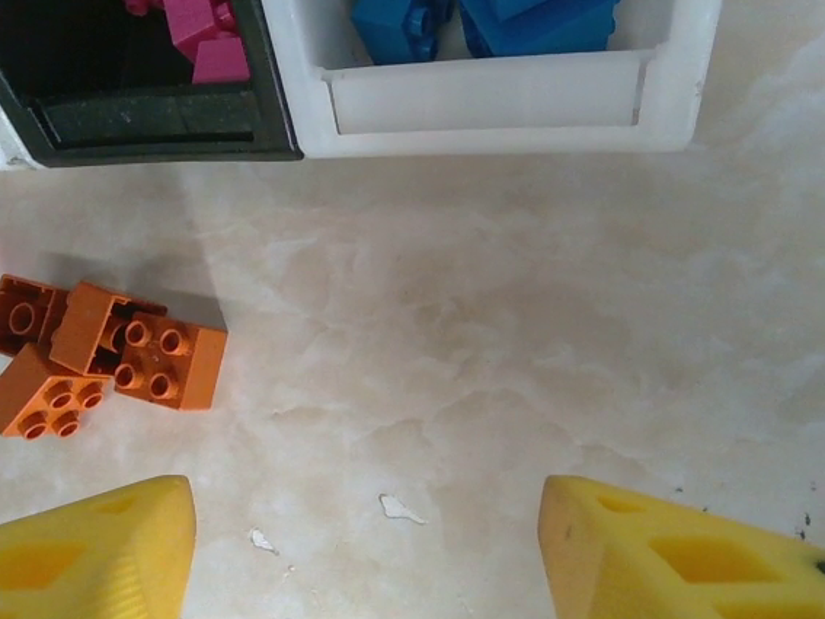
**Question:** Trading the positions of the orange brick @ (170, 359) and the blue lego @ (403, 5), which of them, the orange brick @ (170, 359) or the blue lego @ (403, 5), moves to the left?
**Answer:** The blue lego.

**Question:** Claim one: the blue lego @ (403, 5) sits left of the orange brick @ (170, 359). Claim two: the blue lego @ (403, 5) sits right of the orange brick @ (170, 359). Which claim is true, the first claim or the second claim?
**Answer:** The second claim.

